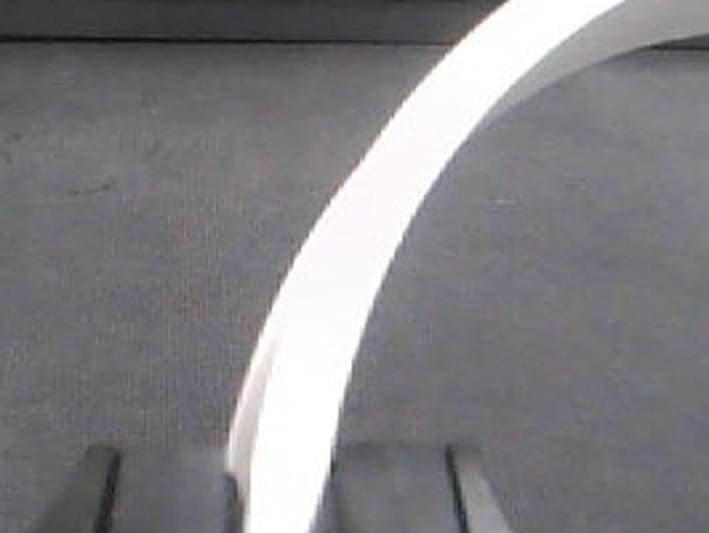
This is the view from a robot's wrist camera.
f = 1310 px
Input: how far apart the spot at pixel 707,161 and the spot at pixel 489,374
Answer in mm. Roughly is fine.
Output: 319 mm
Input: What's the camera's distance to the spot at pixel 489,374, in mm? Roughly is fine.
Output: I'd say 651 mm.
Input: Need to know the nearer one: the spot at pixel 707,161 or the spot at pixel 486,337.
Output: The spot at pixel 486,337 is in front.
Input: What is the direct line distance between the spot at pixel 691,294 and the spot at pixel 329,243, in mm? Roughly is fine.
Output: About 648 mm, straight-line.
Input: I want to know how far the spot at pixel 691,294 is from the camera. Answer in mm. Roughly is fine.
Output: Roughly 736 mm.
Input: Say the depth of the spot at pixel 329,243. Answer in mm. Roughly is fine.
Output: 115 mm from the camera.
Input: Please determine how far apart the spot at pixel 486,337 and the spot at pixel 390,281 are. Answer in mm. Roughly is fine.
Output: That's roughly 69 mm.
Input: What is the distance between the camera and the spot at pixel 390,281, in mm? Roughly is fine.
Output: 723 mm from the camera.
